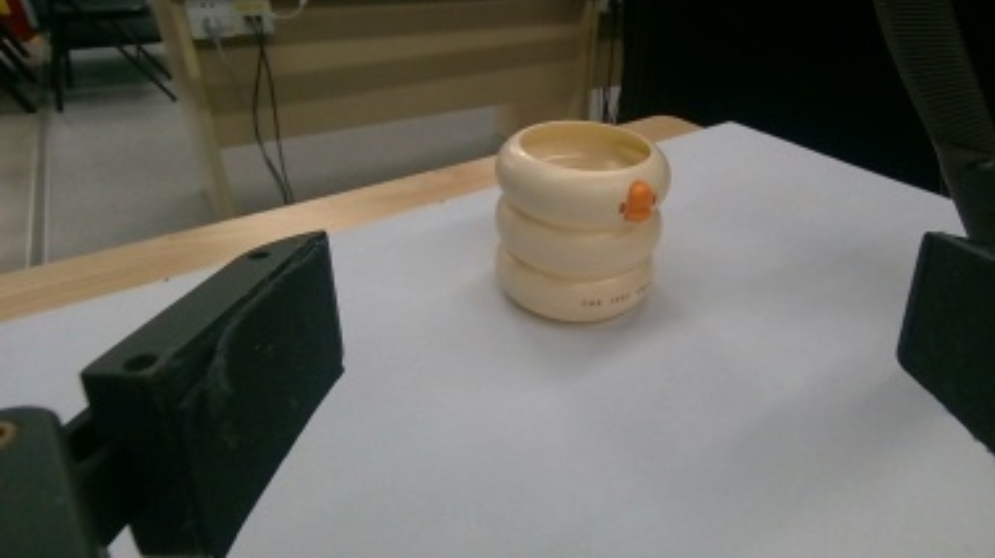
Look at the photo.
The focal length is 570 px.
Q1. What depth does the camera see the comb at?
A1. About 270 mm.

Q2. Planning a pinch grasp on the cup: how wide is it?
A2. About 99 mm.

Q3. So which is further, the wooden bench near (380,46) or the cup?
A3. The wooden bench.

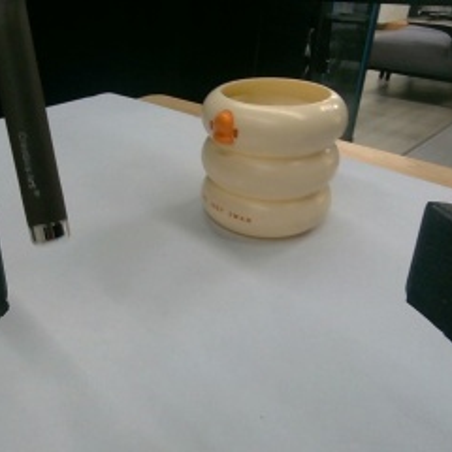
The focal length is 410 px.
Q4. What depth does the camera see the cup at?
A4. About 269 mm.

